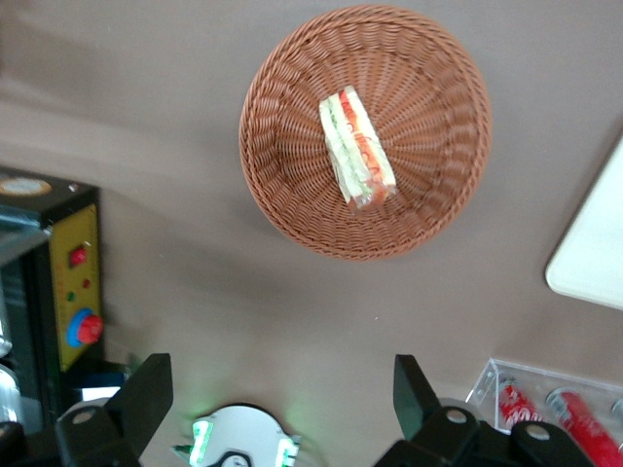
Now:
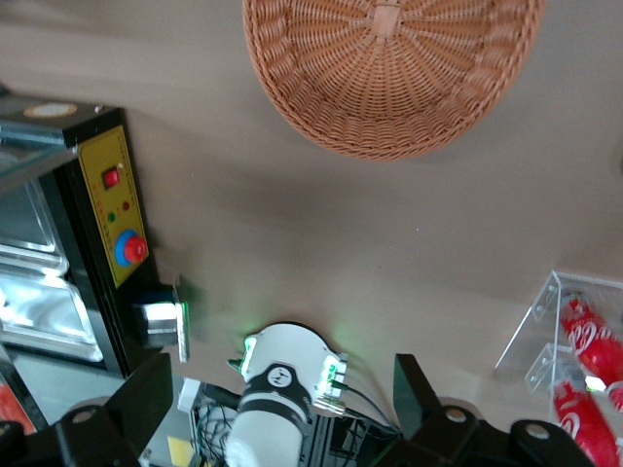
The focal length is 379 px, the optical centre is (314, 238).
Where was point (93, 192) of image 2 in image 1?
[57, 271]
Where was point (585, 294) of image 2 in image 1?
[518, 380]
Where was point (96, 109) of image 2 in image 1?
[71, 188]
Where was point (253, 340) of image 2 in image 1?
[204, 423]
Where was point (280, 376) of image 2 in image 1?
[235, 465]
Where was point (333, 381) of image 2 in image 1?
[286, 466]
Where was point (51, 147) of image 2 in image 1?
[24, 229]
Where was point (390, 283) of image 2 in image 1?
[348, 367]
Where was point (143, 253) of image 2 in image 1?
[98, 333]
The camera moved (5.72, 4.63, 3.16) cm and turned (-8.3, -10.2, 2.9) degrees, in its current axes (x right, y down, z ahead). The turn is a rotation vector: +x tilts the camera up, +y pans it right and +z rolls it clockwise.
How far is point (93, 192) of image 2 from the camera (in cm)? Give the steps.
In image 1: (57, 271)
Lens distortion: small
Corrected for the turn = (57, 271) rotated by (8.3, 10.2, -2.9) degrees = (147, 225)
Parallax in x = 147 - 93 = 54 px
Pixels from centre = 147 - 314 = -167 px
Depth = (focal length * move right - pixels from centre * move ahead) / parallax = (379 * 5.72 - (-167) * 3.16) / 54 = (2167.88 - (-527.72)) / 54 = 2695.6 / 54 = 49.9 cm
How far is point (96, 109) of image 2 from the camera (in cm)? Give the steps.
In image 1: (71, 188)
Lens distortion: small
Corrected for the turn = (71, 188) rotated by (8.3, 10.2, -2.9) degrees = (149, 148)
Parallax in x = 149 - 96 = 53 px
Pixels from centre = 149 - 314 = -165 px
Depth = (focal length * move right - pixels from centre * move ahead) / parallax = (379 * 5.72 - (-165) * 3.16) / 53 = (2167.88 - (-521.4)) / 53 = 2689.28 / 53 = 50.7 cm
